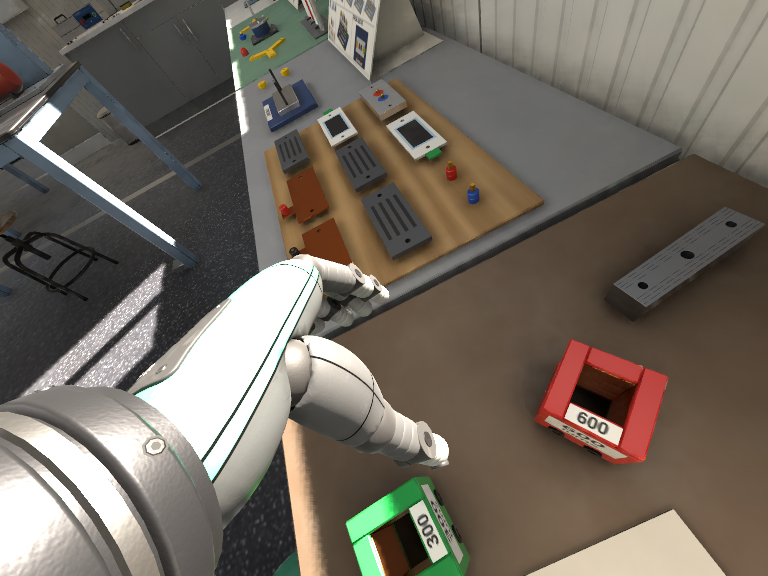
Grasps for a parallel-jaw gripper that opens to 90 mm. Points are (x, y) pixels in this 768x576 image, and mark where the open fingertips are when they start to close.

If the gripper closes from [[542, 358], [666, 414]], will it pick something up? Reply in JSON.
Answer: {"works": true}

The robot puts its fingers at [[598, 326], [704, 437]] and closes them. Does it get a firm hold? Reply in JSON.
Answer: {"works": false, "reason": "slips"}

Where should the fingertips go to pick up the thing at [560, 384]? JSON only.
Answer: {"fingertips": [[535, 376], [659, 434]]}

